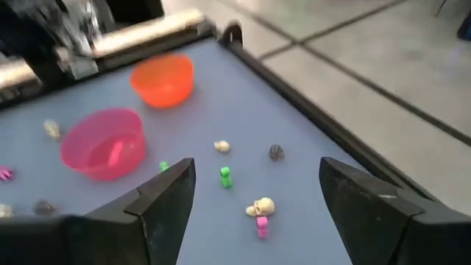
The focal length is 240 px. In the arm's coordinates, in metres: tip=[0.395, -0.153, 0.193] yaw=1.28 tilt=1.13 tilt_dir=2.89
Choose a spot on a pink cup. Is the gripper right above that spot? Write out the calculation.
Pink cup: at (104, 143)
Spot straight below the gripper: below the picture
Gap right in the picture ≈ -0.238 m
Gap up in the picture ≈ 0.194 m
Picture right, in the arm's axes = (cos(yaw), sin(yaw)) = (cos(1.28), sin(1.28)) = (0.287, 0.958)
Picture up, in the arm's axes = (-sin(yaw), cos(yaw)) = (-0.958, 0.287)
Move = gap right * picture right + gap up * picture up = -0.238 * (0.287, 0.958) + 0.194 * (-0.958, 0.287) = (-0.254, -0.172) m
New position = tip + move = (0.395, -0.153) + (-0.254, -0.172) = (0.141, -0.325) m
Distance to move = sqrt((-0.254)^2 + (-0.172)^2) = 0.307 m
Lined up (within 0.02 m)? 0.307 >= 0.02, so no
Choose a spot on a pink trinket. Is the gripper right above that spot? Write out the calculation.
Pink trinket: at (262, 220)
Spot straight below the gripper: below the picture
Gap right in the picture ≈ 0.007 m
Gap up in the picture ≈ 0.052 m
Picture right, in the arm's axes = (cos(yaw), sin(yaw)) = (cos(1.28), sin(1.28)) = (0.287, 0.958)
Picture up, in the arm's axes = (-sin(yaw), cos(yaw)) = (-0.958, 0.287)
Move = gap right * picture right + gap up * picture up = 0.007 * (0.287, 0.958) + 0.052 * (-0.958, 0.287) = (-0.048, 0.022) m
New position = tip + move = (0.395, -0.153) + (-0.048, 0.022) = (0.347, -0.131) m
Distance to move = sqrt((-0.048)^2 + 0.022^2) = 0.053 m
Lined up (within 0.02 m)? 0.053 >= 0.02, so no
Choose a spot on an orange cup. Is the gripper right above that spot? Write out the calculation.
Orange cup: at (163, 76)
Spot straight below the gripper: below the picture
Gap right in the picture ≈ -0.171 m
Gap up in the picture ≈ 0.363 m
Picture right, in the arm's axes = (cos(yaw), sin(yaw)) = (cos(1.28), sin(1.28)) = (0.287, 0.958)
Picture up, in the arm's axes = (-sin(yaw), cos(yaw)) = (-0.958, 0.287)
Move = gap right * picture right + gap up * picture up = -0.171 * (0.287, 0.958) + 0.363 * (-0.958, 0.287) = (-0.397, -0.060) m
New position = tip + move = (0.395, -0.153) + (-0.397, -0.060) = (-0.002, -0.213) m
Distance to move = sqrt((-0.397)^2 + (-0.060)^2) = 0.402 m
Lined up (within 0.02 m)? 0.402 >= 0.02, so no
